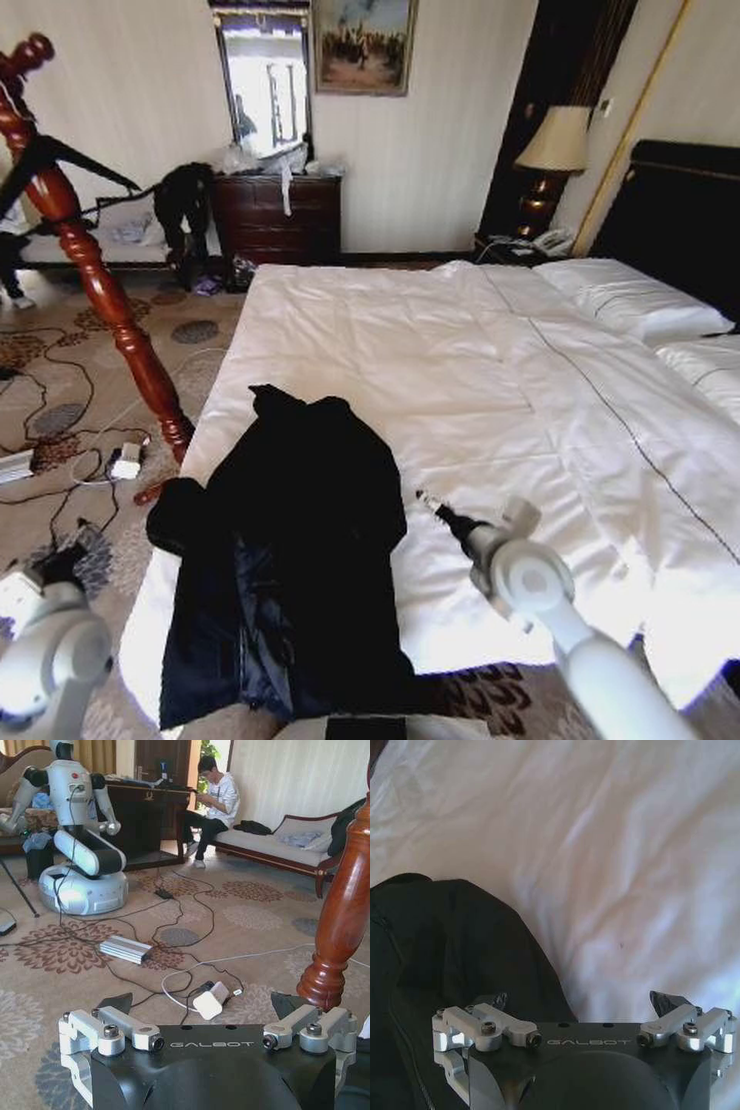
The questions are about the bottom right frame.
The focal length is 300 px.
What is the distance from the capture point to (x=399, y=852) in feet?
2.332

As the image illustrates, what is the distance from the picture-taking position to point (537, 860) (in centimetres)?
38.4

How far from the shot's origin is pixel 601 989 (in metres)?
0.272

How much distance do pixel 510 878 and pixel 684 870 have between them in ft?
0.766

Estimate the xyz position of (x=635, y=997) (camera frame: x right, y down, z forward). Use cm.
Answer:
(6.8, 6.1, 25.1)

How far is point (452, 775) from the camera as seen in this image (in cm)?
65.8

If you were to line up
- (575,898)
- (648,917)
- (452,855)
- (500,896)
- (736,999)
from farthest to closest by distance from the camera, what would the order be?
1. (452,855)
2. (500,896)
3. (575,898)
4. (648,917)
5. (736,999)

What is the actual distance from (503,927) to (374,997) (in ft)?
0.815

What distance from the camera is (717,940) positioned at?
22.3cm

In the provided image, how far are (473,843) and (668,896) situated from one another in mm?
366

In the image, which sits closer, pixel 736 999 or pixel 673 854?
pixel 736 999

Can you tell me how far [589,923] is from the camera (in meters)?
0.301

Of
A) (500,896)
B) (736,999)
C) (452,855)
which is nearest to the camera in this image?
(736,999)

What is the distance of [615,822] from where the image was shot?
316mm

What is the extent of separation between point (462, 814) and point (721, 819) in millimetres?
470

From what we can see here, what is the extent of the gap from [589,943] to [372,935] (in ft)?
1.077

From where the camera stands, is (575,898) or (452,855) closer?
(575,898)

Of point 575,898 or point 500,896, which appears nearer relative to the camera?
point 575,898

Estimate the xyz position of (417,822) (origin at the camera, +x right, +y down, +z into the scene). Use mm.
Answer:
(-317, -237, 702)

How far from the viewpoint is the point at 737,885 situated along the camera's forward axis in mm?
223

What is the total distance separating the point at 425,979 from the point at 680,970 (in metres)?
0.264

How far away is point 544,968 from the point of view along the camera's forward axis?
298 mm

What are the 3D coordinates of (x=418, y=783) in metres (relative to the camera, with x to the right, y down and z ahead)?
(-0.369, -0.384, 0.821)
